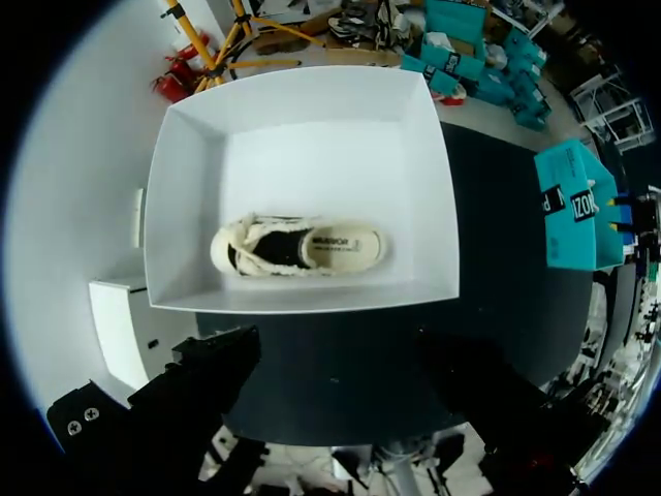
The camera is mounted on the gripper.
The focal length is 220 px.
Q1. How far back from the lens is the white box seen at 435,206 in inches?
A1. 9.8 inches

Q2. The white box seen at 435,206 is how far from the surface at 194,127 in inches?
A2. 16.1 inches

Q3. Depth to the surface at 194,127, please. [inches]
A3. 10.9 inches

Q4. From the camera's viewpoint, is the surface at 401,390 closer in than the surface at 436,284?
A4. No

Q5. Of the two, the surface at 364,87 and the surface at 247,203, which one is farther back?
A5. The surface at 247,203

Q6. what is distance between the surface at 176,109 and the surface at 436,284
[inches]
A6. 18.1 inches

